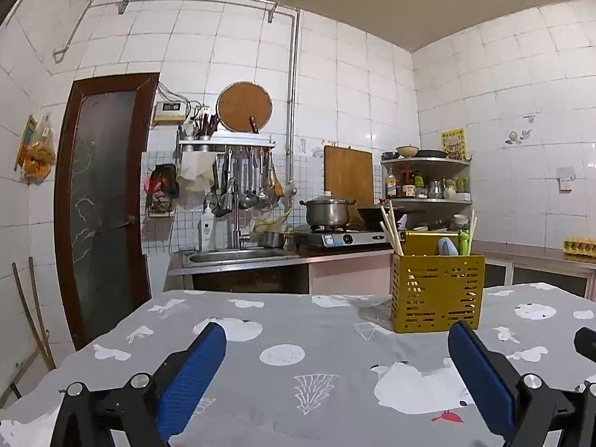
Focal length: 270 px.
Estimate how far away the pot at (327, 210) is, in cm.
154.9
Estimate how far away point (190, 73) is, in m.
1.270
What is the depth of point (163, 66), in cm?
115.9
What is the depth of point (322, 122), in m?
1.824
